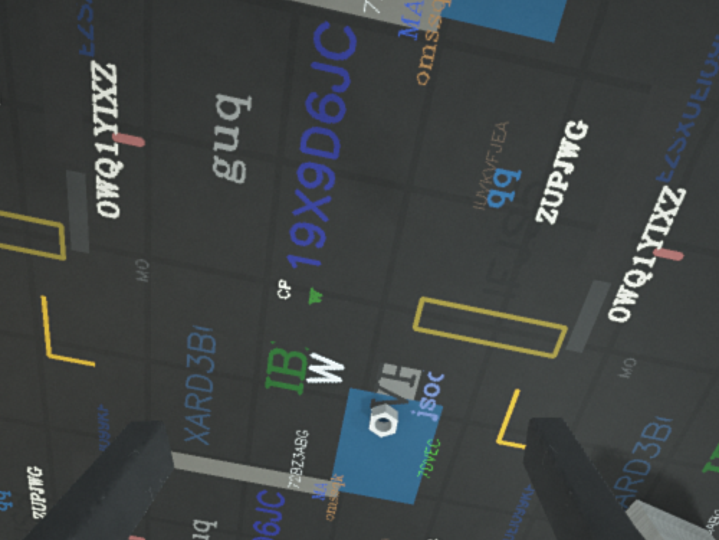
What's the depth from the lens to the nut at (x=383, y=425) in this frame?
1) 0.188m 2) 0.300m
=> 1
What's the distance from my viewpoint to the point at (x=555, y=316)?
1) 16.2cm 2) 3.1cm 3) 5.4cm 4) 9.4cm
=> 1
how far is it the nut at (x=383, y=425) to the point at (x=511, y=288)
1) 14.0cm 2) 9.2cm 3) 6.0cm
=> 2
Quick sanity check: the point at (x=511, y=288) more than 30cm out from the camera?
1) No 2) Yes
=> 1
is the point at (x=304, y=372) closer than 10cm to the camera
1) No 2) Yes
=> 1
